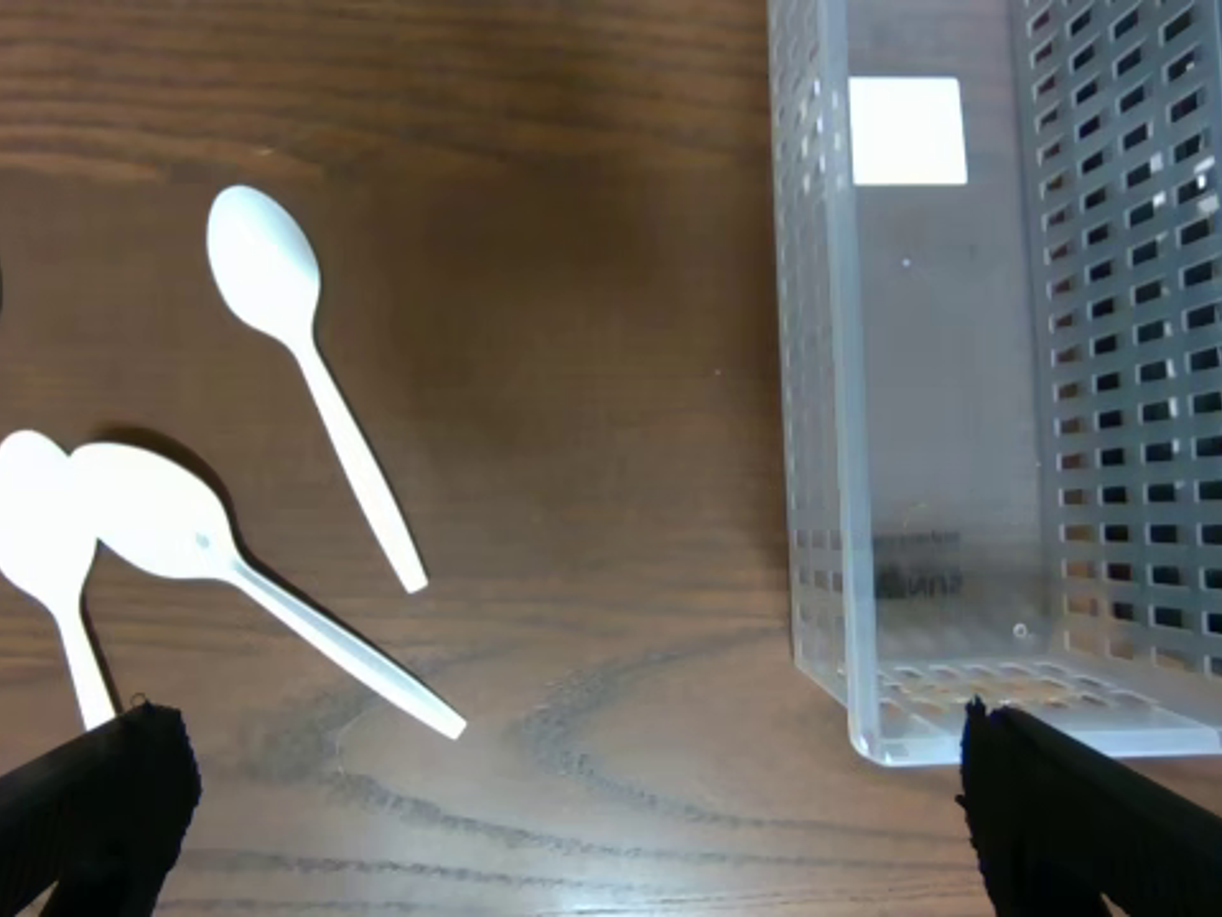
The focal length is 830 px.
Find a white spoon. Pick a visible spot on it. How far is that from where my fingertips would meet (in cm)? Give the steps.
Where the fingertips would meet: pixel (560, 752), depth ≈ 9.5 cm
White spoon: pixel (159, 513), depth ≈ 29.8 cm
Forward = object depth - fingertip depth = 29.8 - 9.5 = 20.3 cm
Right of the fingertips ≈ -14.7 cm
Down from the fingertips ≈ -1.4 cm
Distance = sqrt(forward^2 + right^2 + down^2) = sqrt(20.3^2 + (-14.7)^2 + (-1.4)^2) = 25.1 cm
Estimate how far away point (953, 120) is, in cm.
33.3
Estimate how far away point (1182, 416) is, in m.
0.259
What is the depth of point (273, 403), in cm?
30.8
